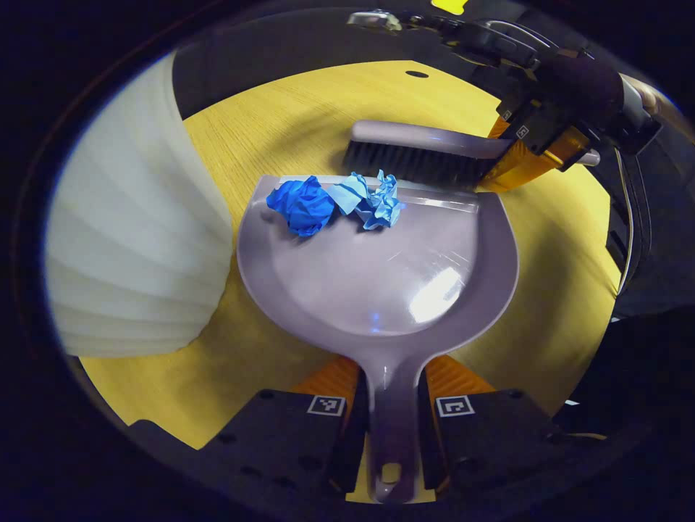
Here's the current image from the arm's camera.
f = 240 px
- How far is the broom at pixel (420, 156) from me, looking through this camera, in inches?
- about 7.1in
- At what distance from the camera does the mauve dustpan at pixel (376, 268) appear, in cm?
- about 17.2cm
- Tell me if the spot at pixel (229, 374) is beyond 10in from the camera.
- no
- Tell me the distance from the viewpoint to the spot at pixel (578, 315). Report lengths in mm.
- about 171mm
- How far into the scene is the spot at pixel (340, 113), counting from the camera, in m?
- about 0.255m
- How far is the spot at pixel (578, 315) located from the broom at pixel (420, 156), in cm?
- about 28.6cm
